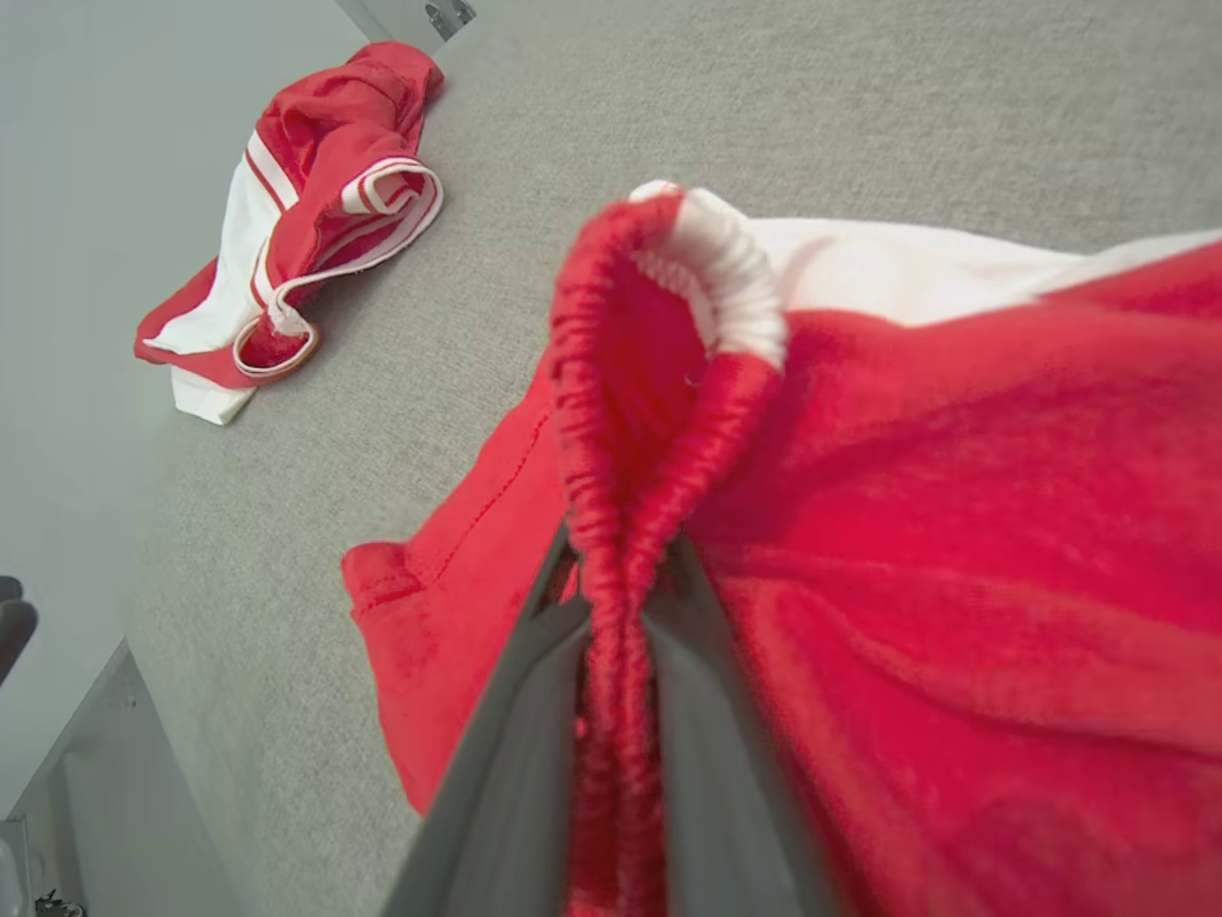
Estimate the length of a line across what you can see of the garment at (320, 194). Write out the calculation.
True size ≈ 22.1 cm
Edge pixels: (167, 363), (436, 68)
Size in pixels = √((436 - 167)² + (363 - 68)²) = 399 px
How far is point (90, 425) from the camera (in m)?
0.693
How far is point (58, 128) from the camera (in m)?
0.627
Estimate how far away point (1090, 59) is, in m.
0.142
